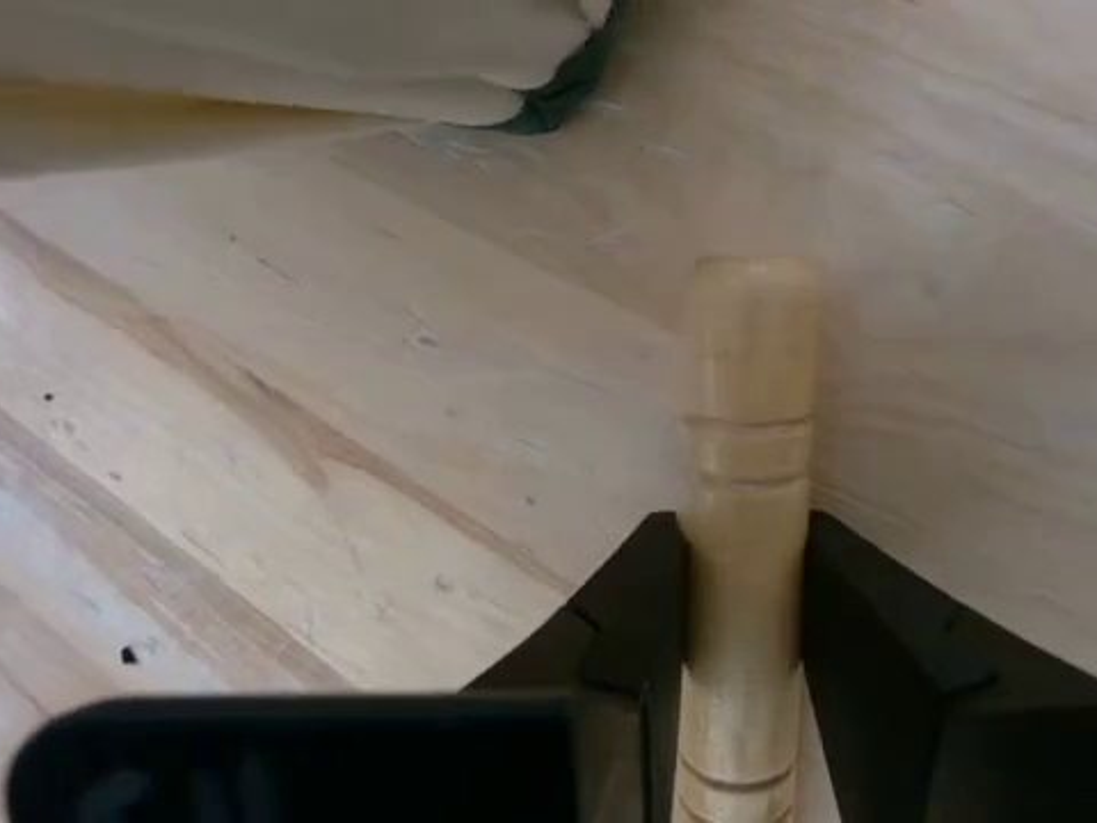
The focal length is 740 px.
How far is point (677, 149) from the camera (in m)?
0.085
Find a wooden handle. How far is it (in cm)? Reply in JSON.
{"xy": [753, 312], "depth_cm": 8.1}
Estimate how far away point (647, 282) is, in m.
0.088
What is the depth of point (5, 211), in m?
0.113
